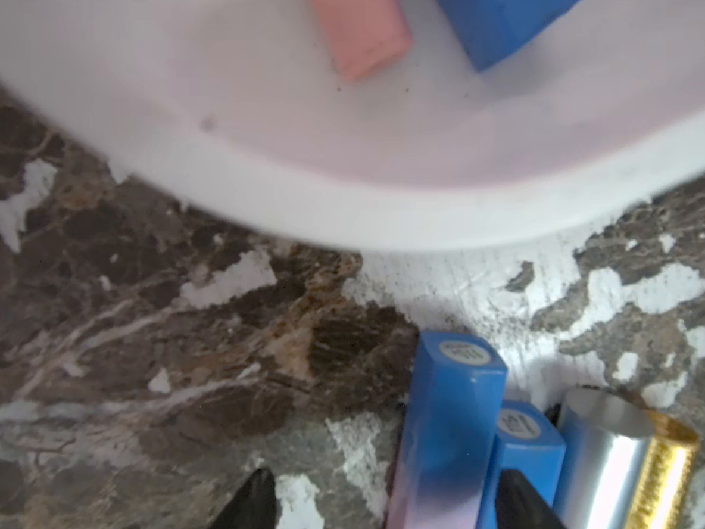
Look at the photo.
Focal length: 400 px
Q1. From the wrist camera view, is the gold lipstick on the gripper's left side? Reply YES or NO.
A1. NO

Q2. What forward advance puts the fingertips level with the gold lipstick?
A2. 1.4 centimetres

